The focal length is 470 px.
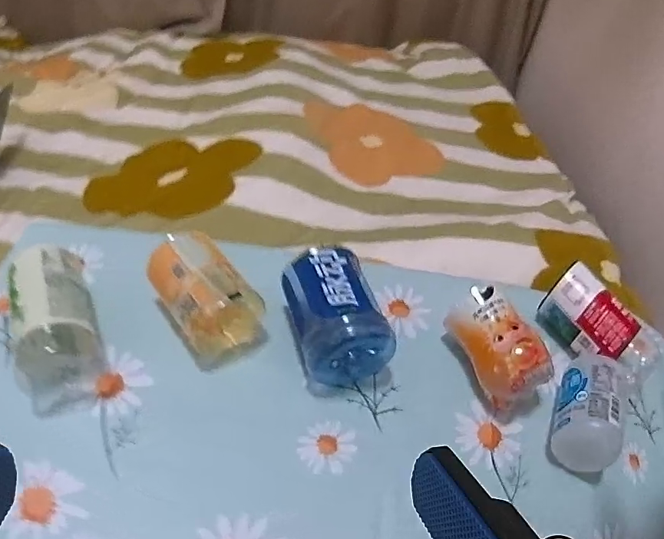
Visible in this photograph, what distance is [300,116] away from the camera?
893 mm

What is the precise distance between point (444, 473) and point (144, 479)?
23.5 centimetres

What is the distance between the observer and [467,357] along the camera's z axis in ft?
1.251

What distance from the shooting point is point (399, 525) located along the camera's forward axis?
0.906ft

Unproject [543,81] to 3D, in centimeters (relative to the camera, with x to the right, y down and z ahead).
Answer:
(67.1, -56.6, 126.0)

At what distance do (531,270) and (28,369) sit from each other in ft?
1.958

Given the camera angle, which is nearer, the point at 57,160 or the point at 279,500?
the point at 279,500

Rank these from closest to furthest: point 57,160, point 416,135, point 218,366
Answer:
point 218,366
point 57,160
point 416,135

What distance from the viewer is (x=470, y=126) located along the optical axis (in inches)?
41.37

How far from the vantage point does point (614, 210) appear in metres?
0.974

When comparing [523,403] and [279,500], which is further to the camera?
[523,403]

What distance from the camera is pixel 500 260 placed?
0.617 m

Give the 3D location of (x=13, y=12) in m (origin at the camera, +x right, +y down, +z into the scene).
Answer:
(-1.028, -0.950, 1.196)

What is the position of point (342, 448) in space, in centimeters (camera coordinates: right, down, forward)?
(1.1, 12.1, 30.8)

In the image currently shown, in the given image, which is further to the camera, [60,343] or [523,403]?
[523,403]

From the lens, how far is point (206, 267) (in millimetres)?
321

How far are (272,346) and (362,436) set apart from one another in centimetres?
9.8

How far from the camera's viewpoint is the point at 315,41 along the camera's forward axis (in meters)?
1.407

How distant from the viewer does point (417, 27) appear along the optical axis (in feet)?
4.736

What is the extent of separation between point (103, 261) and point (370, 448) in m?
0.275

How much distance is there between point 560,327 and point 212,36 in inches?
48.77

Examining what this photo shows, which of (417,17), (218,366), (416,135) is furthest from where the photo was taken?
(417,17)

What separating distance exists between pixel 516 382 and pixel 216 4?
1.271 meters
